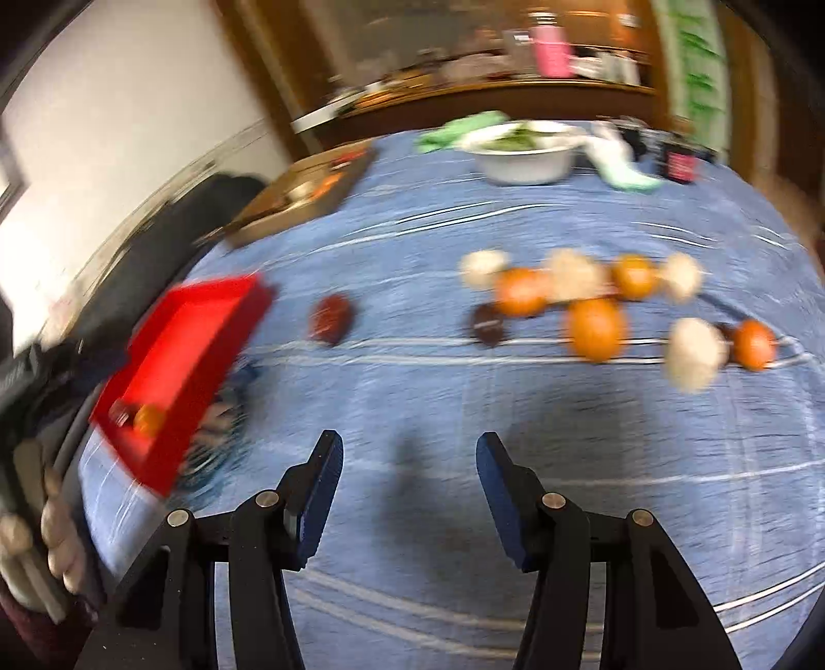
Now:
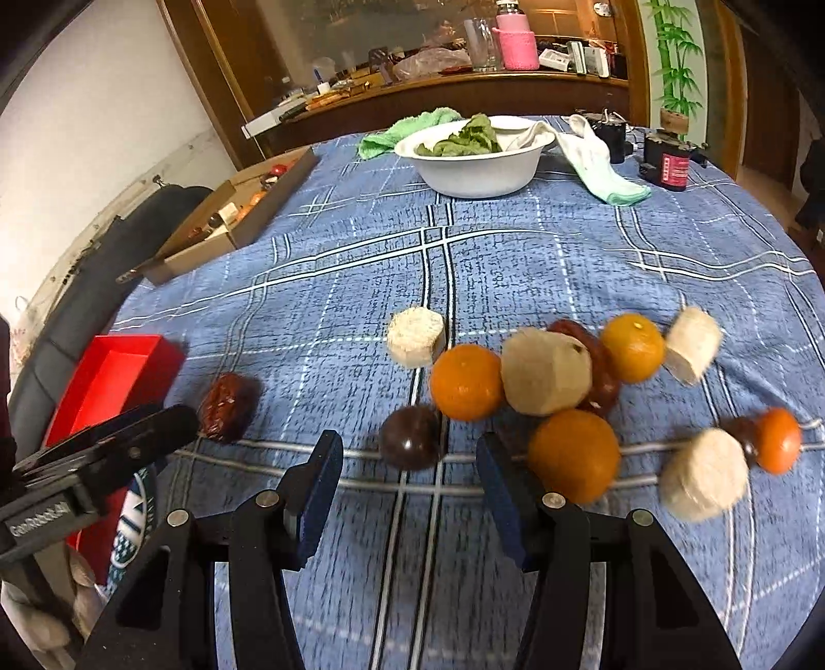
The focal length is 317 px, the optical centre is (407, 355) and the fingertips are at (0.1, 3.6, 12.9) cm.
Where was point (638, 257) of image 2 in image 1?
[647, 229]
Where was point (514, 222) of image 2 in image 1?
[552, 202]
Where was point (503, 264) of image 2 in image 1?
[544, 227]
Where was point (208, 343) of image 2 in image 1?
[299, 286]
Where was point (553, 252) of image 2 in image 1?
[582, 221]
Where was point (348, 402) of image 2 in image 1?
[433, 312]
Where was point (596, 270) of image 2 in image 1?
[614, 234]
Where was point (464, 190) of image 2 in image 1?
[510, 178]
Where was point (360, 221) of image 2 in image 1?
[428, 199]
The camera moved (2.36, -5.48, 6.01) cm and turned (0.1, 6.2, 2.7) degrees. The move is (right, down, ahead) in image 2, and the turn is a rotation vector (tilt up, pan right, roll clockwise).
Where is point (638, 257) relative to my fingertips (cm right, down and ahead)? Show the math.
Match in image 1: (647, 229)
Lens distortion: too large to triangulate
Estimated depth ≈ 16.6 cm
Right of the camera ≈ 15.7 cm
Down from the camera ≈ -6.6 cm
Offset = (right, down, depth) − fingertips = (15.7, -6.6, 16.6) − (0.1, 3.6, 12.9) = (15.6, -10.2, 3.7) cm
Would closing now pinch that exact spot? no
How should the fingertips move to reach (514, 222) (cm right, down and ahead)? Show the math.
Match in image 1: (552, 202)
Lens distortion: too large to triangulate
Estimated depth ≈ 21.4 cm
Right of the camera ≈ 8.1 cm
Down from the camera ≈ -10.0 cm
Offset = (right, down, depth) − fingertips = (8.1, -10.0, 21.4) − (0.1, 3.6, 12.9) = (8.0, -13.6, 8.5) cm
Would closing now pinch that exact spot? no
